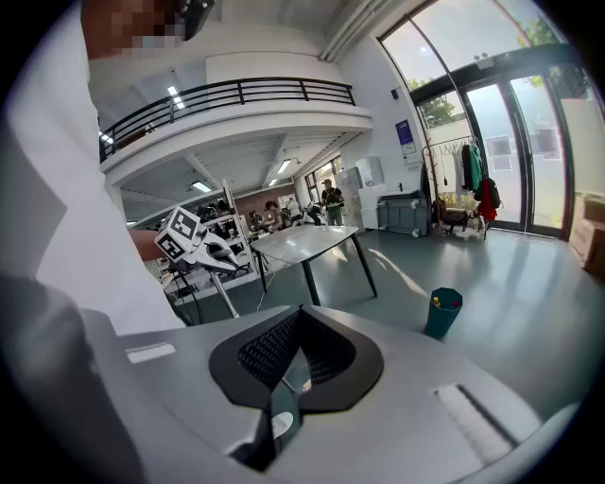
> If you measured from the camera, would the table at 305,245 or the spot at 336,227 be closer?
The table at 305,245
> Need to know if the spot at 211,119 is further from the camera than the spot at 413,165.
No
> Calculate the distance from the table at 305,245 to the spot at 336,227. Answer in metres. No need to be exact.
0.4 metres
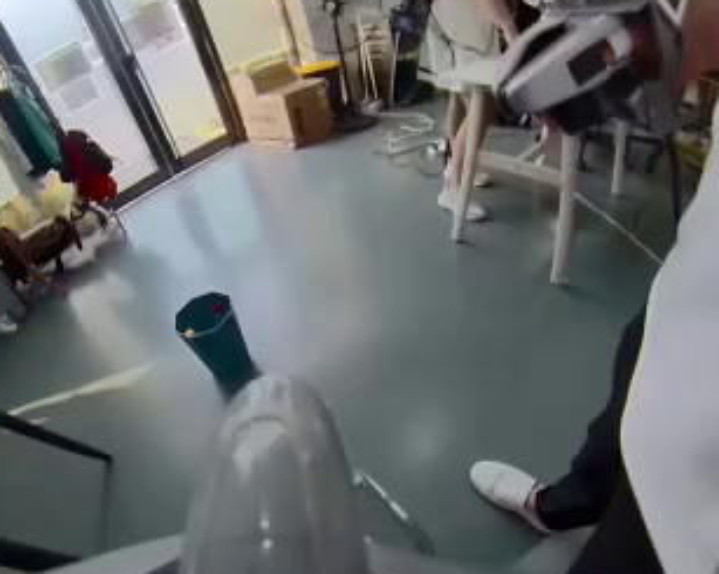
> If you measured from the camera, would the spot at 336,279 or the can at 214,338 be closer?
The can at 214,338
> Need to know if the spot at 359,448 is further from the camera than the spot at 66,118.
No
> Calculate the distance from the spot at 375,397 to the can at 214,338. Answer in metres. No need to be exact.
0.6 metres
